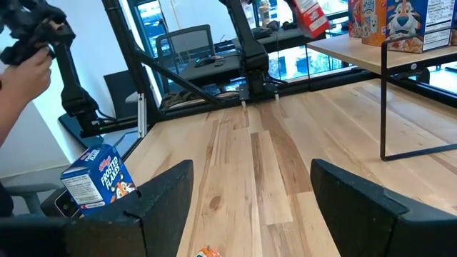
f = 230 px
Prompt: If the robot picked up the blue cereal box @ (97, 181), which way would it have to carry it in the image to reach the orange box @ (380, 15), down or up?
Response: up

Prompt: To bring the blue cereal box @ (97, 181) into line with the stationary gripper, toward which side of the picture should it be moved?
Response: right

Prompt: in the photo, which way should the gripper shift sideways to get out of the way of the orange box @ (380, 15)?
Response: left

